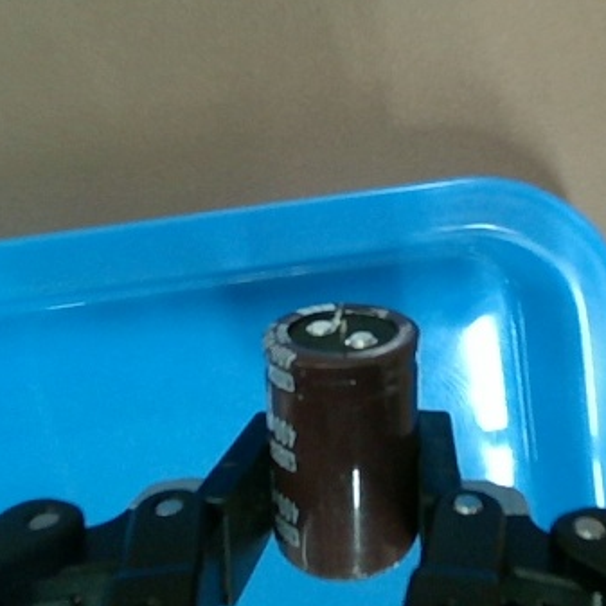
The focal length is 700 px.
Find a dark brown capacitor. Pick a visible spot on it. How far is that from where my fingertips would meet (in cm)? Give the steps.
Where the fingertips would meet: pixel (346, 476), depth ≈ 16.4 cm
Dark brown capacitor: pixel (342, 358), depth ≈ 12.3 cm
Ahead = object depth - fingertip depth = 12.3 - 16.4 = -4.1 cm
Right of the fingertips ≈ 0.2 cm
Down from the fingertips ≈ -3.7 cm
Straight-line distance = sqrt(ahead^2 + right^2 + down^2) = sqrt((-4.1)^2 + 0.2^2 + (-3.7)^2) = 5.5 cm
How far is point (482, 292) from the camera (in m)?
0.187
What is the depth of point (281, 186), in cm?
18.5
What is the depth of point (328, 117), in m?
0.182
